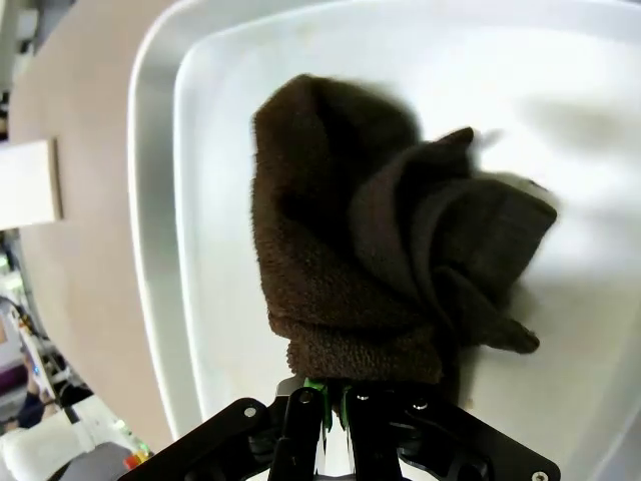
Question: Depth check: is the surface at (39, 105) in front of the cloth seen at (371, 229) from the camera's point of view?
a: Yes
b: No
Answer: b: No

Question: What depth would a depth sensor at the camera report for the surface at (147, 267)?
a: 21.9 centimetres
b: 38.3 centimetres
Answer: a: 21.9 centimetres

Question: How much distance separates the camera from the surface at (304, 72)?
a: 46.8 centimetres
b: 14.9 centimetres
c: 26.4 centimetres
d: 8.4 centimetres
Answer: b: 14.9 centimetres

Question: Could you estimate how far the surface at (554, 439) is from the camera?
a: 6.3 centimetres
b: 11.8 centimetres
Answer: b: 11.8 centimetres

